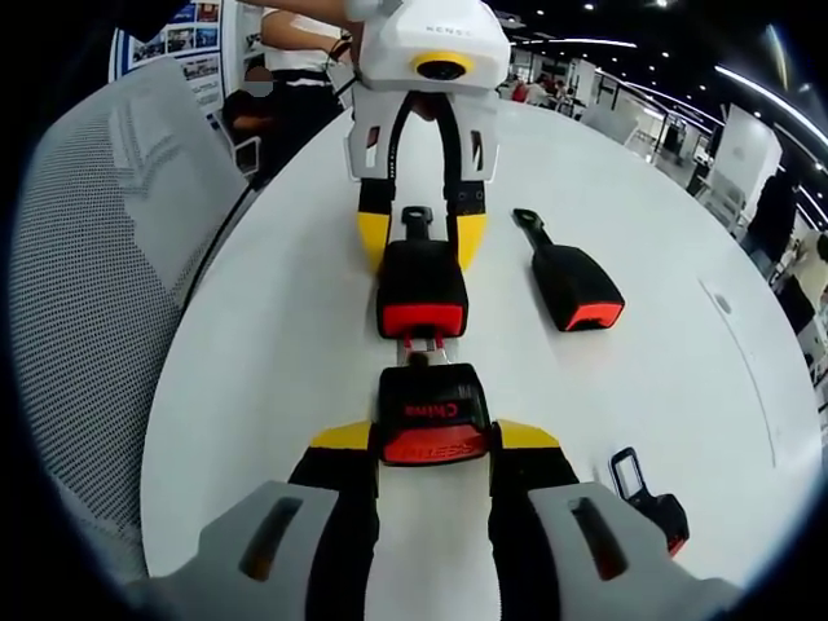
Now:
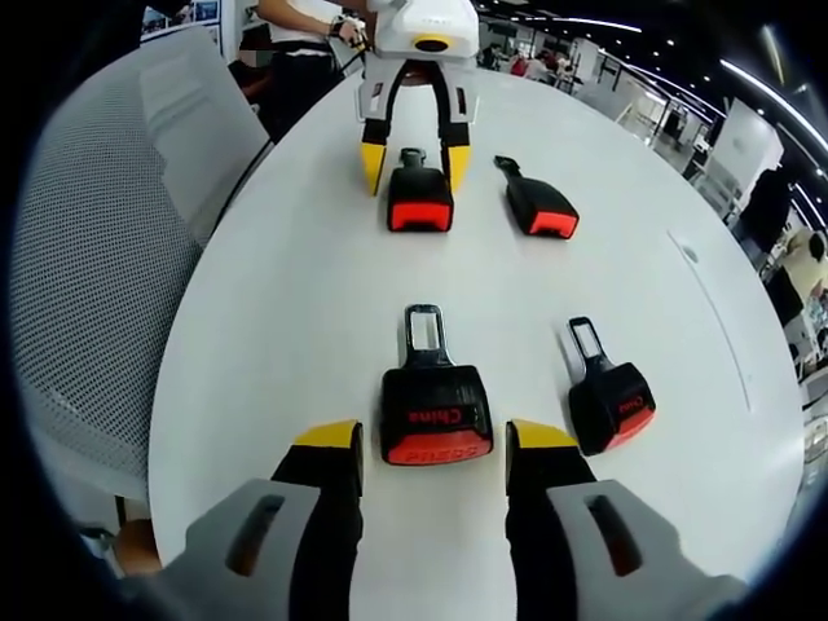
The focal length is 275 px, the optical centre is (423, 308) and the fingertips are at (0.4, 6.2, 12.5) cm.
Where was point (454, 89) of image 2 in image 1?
[468, 135]
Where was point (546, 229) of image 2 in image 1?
[585, 322]
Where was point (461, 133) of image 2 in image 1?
[474, 196]
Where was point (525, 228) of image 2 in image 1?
[560, 322]
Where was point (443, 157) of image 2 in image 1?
[449, 225]
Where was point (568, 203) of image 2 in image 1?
[610, 281]
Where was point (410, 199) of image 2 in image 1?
[413, 299]
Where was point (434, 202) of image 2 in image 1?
[443, 303]
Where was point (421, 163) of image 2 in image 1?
[426, 230]
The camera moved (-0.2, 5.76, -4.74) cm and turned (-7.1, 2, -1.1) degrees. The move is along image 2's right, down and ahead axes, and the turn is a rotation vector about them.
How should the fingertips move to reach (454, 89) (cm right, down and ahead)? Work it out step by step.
Same point in image 1: (468, 135)
Lens distortion: too large to triangulate
Estimated depth ~ 18.4 cm
Right of the camera ~ 2.8 cm
Down from the camera ~ -19.2 cm
From the fingertips = (right, down, depth) - fingertips = (2.8, -19.2, 18.4) - (0.4, 6.2, 12.5) = (2.4, -25.4, 5.9) cm
Would closing now pinch that exact spot? no
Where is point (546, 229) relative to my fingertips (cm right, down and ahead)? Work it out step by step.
Same point in image 1: (585, 322)
Lens distortion: too large to triangulate
Estimated depth ~ 21.4 cm
Right of the camera ~ 10.7 cm
Down from the camera ~ -6.8 cm
From the fingertips = (right, down, depth) - fingertips = (10.7, -6.8, 21.4) - (0.4, 6.2, 12.5) = (10.3, -13.0, 8.9) cm
Would closing now pinch that exact spot? no
